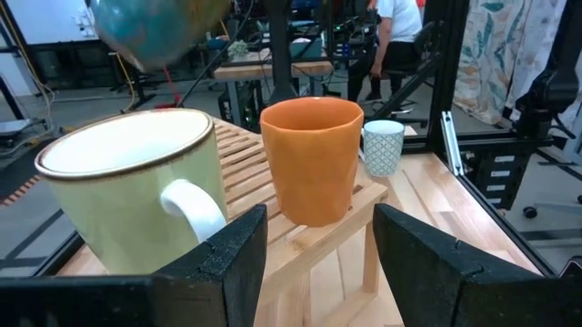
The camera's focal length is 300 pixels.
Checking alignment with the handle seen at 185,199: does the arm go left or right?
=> The handle seen at 185,199? left.
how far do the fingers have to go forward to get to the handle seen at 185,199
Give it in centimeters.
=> It's 2.8 cm.
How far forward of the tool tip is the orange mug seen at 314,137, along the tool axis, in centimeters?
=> 11.7 cm ahead.
